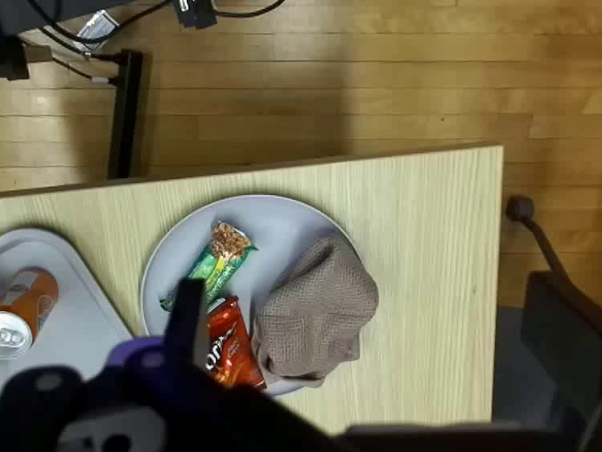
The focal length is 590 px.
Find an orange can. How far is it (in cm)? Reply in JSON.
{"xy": [12, 320], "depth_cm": 57.1}
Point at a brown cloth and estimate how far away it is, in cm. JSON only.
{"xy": [316, 312], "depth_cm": 64.8}
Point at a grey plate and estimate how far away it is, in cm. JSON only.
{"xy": [284, 225], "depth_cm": 66.5}
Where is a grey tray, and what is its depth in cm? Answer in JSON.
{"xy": [84, 329], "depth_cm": 69.4}
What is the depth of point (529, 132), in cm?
139.3
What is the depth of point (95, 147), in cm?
135.9
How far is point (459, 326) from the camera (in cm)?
72.8
